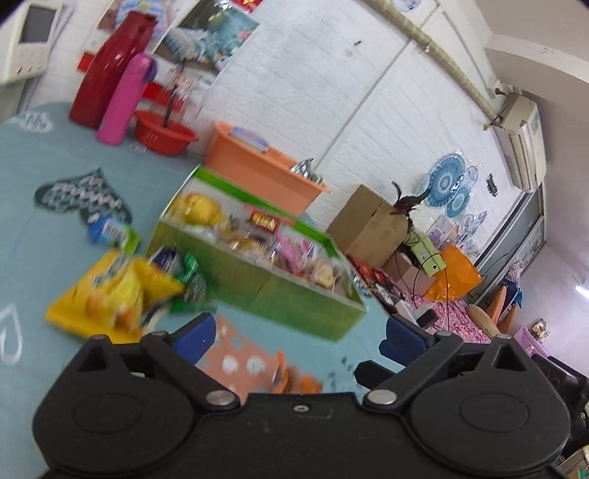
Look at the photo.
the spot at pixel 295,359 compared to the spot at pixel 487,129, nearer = the spot at pixel 295,359
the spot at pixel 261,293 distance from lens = 0.29 metres
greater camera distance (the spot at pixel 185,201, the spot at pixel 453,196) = the spot at pixel 453,196
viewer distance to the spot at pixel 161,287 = 0.20 metres
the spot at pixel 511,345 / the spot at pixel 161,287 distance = 0.23 metres
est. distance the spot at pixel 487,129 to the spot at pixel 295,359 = 1.46 metres
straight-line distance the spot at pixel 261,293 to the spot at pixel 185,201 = 0.15 metres
